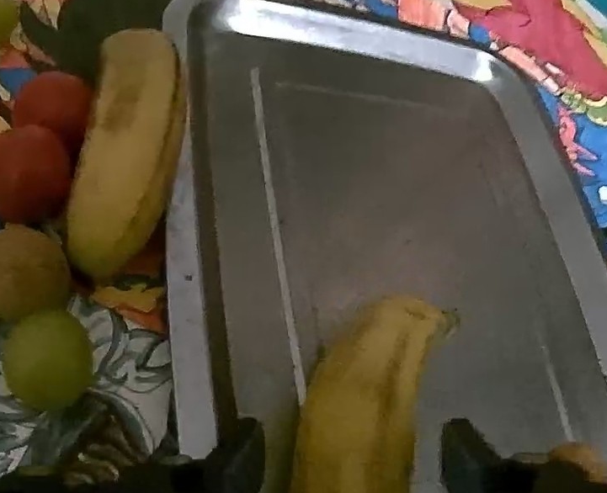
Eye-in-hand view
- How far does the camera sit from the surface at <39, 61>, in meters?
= 0.227
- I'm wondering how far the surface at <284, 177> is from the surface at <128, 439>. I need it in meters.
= 0.122
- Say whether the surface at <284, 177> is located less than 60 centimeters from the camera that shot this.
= Yes
